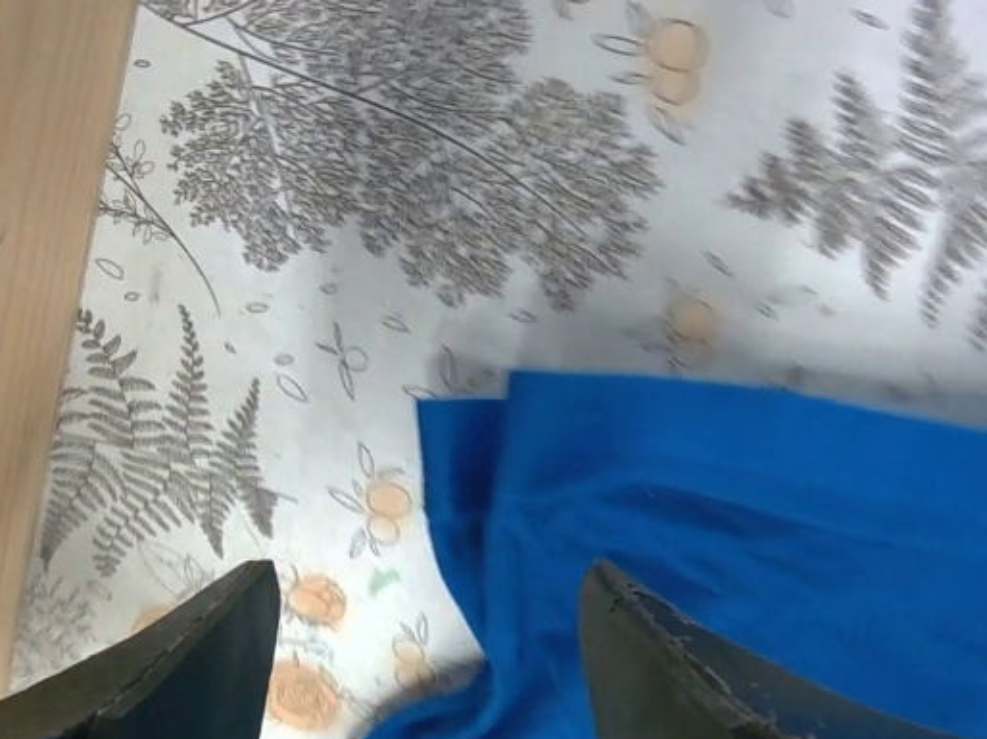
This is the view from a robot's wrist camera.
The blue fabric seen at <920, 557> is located 12 cm from the end effector's fingertips.
